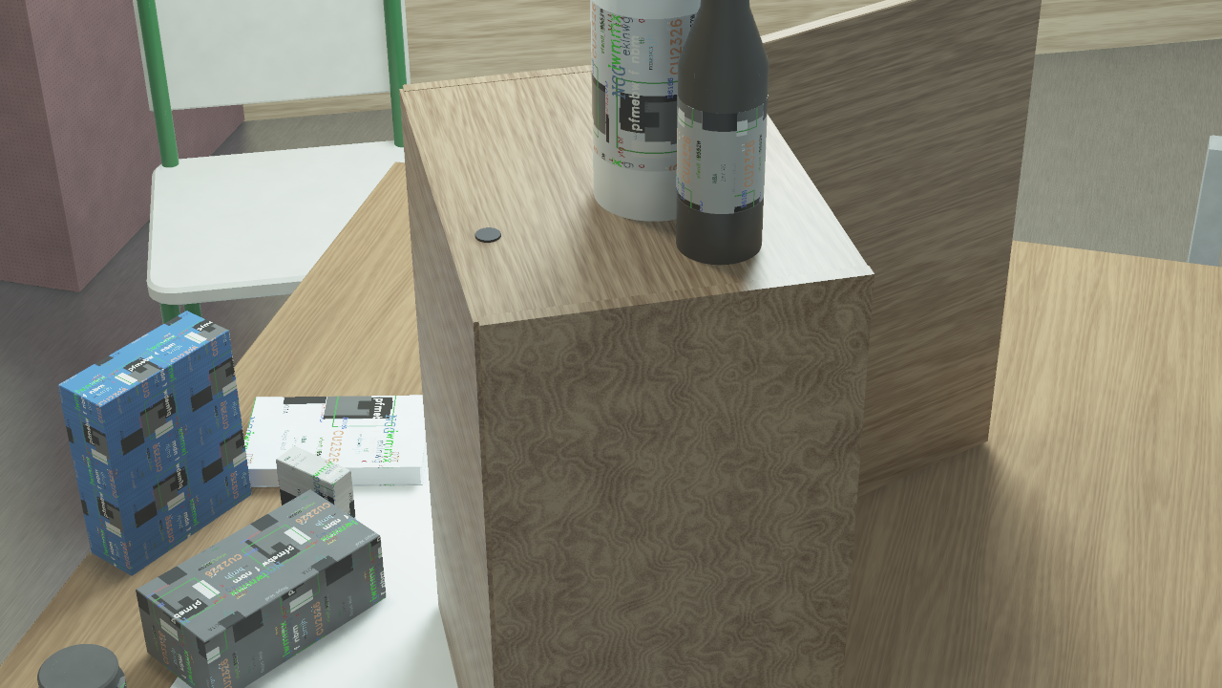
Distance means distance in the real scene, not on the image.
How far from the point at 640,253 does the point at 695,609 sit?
0.283 m

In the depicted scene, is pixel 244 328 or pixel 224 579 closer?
pixel 224 579

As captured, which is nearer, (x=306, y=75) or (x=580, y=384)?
(x=580, y=384)

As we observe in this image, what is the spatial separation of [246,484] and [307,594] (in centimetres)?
24.9

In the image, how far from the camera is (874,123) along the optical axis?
1.745 m

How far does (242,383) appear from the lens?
217.7cm

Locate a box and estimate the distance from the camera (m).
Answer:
(262, 593), 1.756 m

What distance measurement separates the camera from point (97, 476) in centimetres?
185.0

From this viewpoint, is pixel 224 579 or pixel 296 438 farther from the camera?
pixel 296 438

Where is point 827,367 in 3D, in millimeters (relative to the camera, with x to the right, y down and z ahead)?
(151, 16, 1348)

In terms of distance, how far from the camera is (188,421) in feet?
6.205

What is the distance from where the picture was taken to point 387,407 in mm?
2092

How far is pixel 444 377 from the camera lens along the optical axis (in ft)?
4.946

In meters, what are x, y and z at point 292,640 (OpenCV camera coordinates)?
(-0.294, 0.274, 1.790)

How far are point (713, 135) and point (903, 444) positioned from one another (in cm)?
79.1

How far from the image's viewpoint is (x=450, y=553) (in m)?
1.661

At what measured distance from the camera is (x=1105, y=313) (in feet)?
7.490

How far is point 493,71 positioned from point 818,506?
10.006 ft
